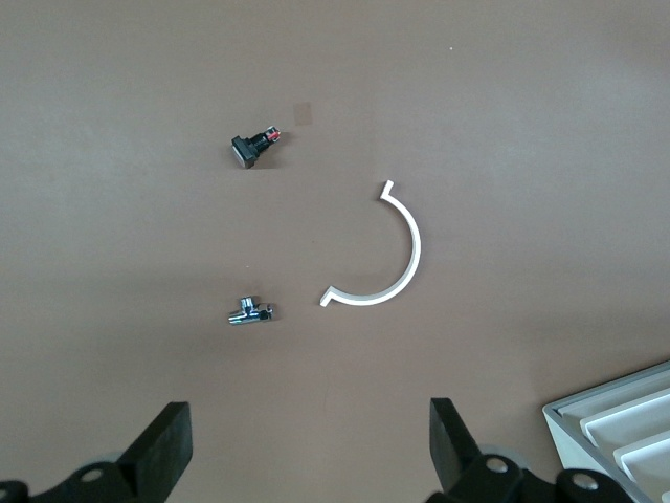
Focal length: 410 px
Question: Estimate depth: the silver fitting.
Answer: Its depth is about 57.4 cm.

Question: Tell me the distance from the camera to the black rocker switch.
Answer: That's 52.4 cm.

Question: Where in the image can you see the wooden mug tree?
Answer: No wooden mug tree in view, so I can't say.

